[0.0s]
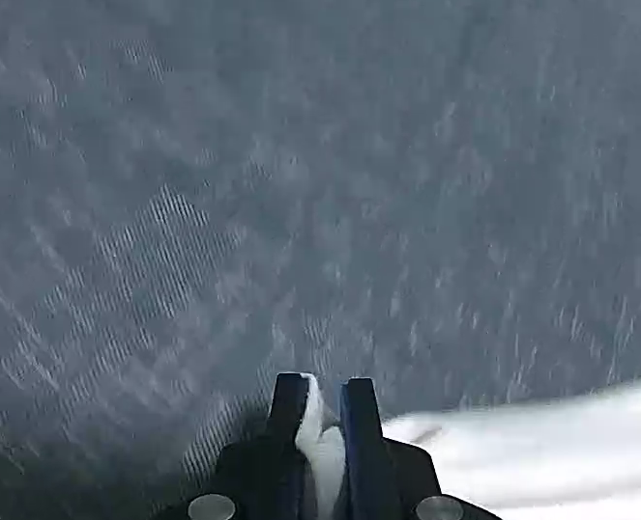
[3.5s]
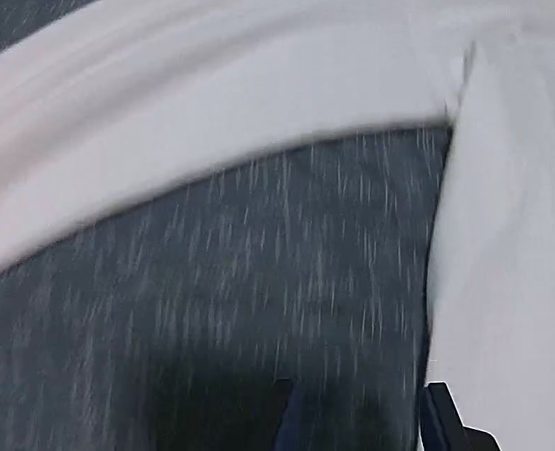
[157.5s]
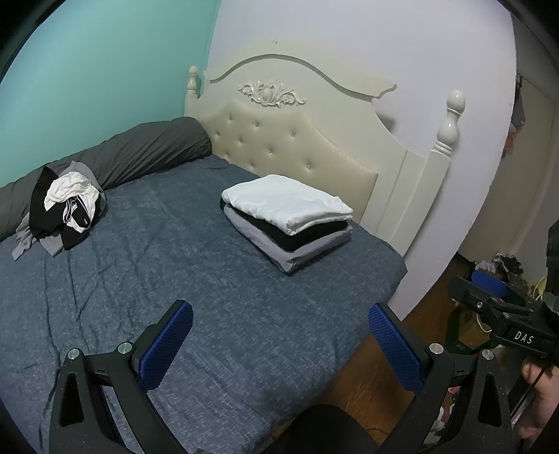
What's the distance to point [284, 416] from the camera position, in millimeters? 278
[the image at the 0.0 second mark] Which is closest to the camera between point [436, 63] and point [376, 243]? point [376, 243]
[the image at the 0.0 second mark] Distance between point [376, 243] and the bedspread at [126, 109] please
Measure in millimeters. 94
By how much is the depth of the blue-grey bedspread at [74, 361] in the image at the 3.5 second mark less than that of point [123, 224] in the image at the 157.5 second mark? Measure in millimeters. 460
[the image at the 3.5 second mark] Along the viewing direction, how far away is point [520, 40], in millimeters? 276
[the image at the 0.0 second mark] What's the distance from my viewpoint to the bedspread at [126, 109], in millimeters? 184
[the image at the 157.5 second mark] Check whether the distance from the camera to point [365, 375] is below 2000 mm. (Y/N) Y
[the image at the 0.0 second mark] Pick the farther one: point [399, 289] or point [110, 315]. point [399, 289]
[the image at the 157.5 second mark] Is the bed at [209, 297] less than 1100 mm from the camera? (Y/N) Y
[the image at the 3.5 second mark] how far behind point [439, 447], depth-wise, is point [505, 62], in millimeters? 176
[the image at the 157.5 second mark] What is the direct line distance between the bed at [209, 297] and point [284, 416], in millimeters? 316
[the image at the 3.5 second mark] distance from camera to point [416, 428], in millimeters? 165
